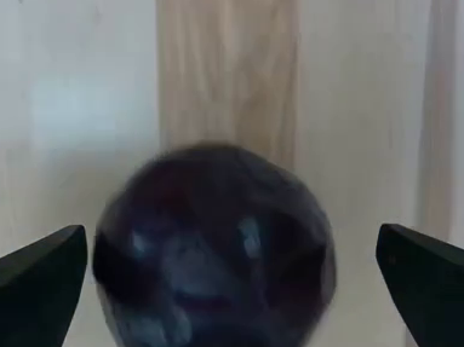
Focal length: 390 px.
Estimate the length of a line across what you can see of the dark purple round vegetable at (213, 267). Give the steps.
Actual span ≈ 5.9 cm
Edge pixels: (106, 209), (316, 324)
Apparent span = √((316 - 106)² + (324 - 209)²) = 239 px
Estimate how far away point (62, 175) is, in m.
0.133
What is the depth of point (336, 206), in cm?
13.7
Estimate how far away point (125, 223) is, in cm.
9.4
